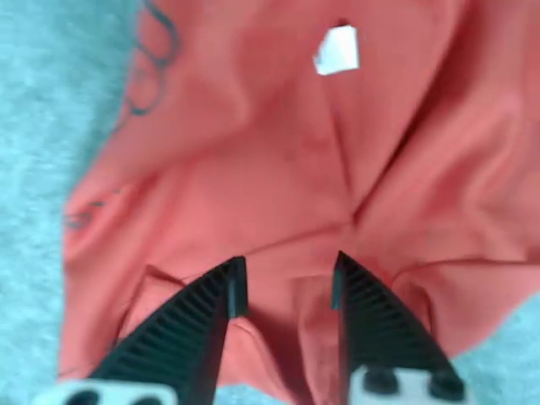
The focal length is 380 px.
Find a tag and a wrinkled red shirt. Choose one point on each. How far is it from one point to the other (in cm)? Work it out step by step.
Tag: pixel (337, 51), depth ≈ 14.2 cm
Wrinkled red shirt: pixel (252, 168), depth ≈ 16.0 cm
Offset across the image ≈ 5.3 cm
Depth offset = 16.0 - 14.2 = 1.8 cm
Total distance = sqrt(offset across the image^2 + depth offset^2) = sqrt(5.3^2 + 1.8^2) = 5.6 cm
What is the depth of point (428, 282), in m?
0.164
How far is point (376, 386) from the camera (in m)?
0.073
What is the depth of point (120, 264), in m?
0.168
